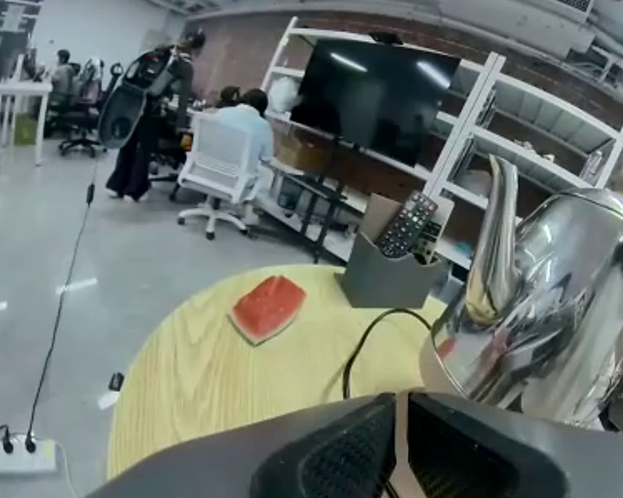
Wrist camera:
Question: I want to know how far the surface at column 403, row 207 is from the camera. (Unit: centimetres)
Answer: 38.6 cm

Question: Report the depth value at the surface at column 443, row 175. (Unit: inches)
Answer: 59.3 in

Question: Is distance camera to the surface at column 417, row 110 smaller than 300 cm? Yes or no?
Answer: yes

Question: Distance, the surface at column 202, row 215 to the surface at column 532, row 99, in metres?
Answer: 2.768 m

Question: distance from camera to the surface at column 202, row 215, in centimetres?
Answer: 235.2 cm

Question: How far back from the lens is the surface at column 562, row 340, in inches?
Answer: 3.8 in

